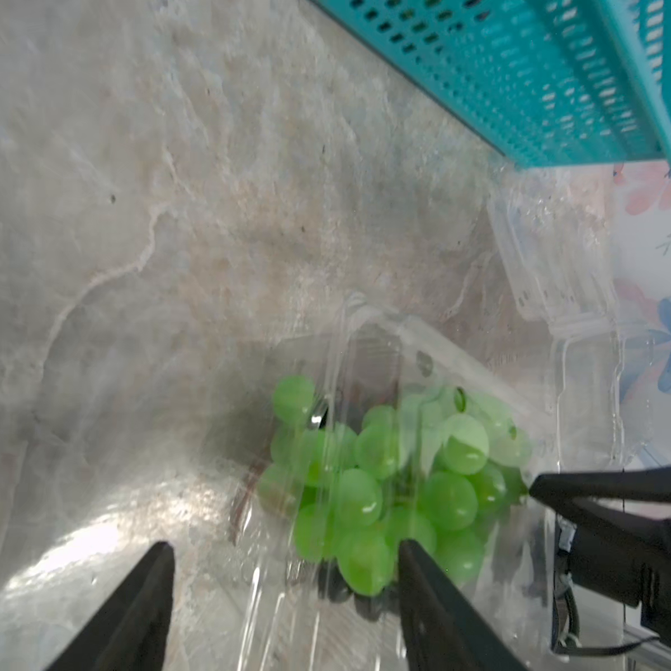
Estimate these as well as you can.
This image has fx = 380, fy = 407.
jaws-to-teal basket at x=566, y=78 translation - Right: 15.2 centimetres / up: 11.6 centimetres / forward: 18.1 centimetres
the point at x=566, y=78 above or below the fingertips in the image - Above
